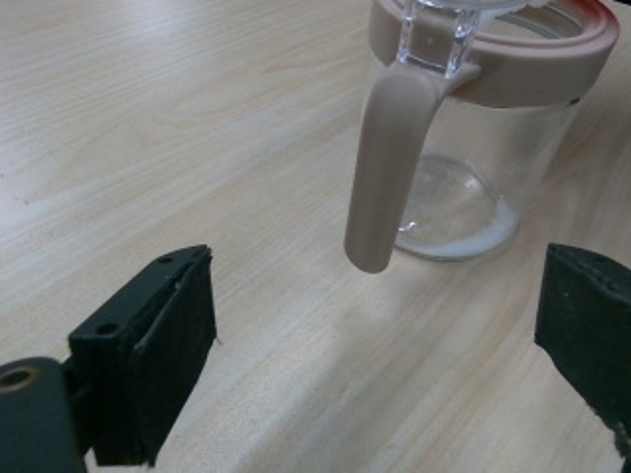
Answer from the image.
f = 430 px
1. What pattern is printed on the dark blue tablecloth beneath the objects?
There is no dark blue tablecloth; the surface is bare, light-coloured and has a wood-grain appearance.
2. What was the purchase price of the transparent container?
The price of the container cannot be determined from the photo.
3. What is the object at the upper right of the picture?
A clear pitcher or jug.
4. Along the viewing direction, how far away is the beige handle at column 383, row 164? (Unit: cm)
I'd estimate 11.8 centimeters.
5. i need the depth for point column 87, row 395
(Unit: cm)
About 6.5 centimeters from the camera.
